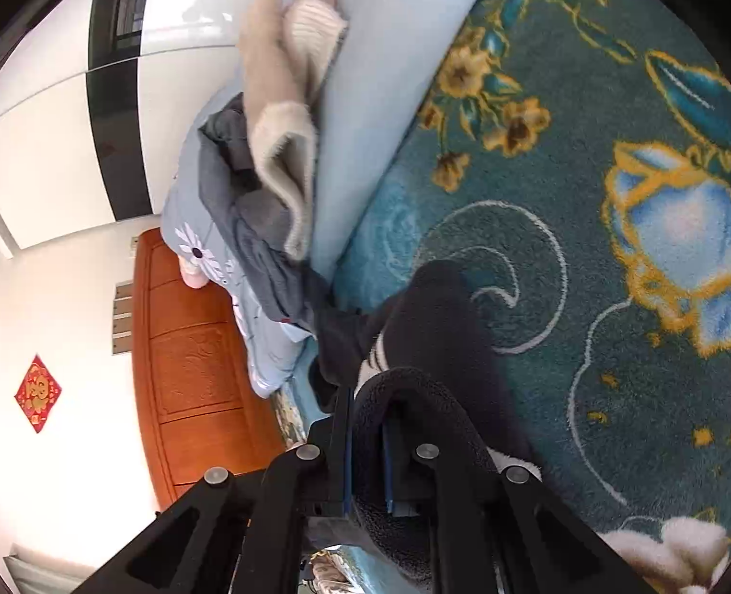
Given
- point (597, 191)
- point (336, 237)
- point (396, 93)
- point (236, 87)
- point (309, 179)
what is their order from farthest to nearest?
point (236, 87) > point (336, 237) > point (309, 179) > point (396, 93) > point (597, 191)

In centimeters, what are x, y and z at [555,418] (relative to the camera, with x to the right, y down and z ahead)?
(9.6, 5.9, 11.5)

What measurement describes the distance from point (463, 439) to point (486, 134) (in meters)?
0.152

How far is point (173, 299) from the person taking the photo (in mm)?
1152

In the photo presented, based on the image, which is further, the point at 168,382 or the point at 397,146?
the point at 168,382

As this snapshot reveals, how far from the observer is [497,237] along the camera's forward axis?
5.61 inches

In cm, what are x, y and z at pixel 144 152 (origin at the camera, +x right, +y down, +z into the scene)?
(-117.2, -80.8, 110.0)

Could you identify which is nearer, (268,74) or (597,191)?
(597,191)

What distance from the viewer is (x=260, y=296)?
312 mm

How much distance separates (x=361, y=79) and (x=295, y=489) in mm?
224

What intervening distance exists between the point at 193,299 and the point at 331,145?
1236 millimetres

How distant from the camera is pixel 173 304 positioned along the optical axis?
114.1cm

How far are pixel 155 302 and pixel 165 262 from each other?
228 mm

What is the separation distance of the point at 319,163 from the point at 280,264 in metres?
0.101

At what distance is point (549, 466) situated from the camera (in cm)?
11.5

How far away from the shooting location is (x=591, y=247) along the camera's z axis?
9.5 centimetres

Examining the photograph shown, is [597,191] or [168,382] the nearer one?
[597,191]

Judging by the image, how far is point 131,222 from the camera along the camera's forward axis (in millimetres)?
1397

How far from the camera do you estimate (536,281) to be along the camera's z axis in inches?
4.88

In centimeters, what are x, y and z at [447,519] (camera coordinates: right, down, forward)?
(1.8, 4.8, 4.9)

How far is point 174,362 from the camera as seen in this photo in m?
1.029

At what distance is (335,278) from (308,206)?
0.111 meters

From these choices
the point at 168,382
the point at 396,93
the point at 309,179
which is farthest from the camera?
the point at 168,382
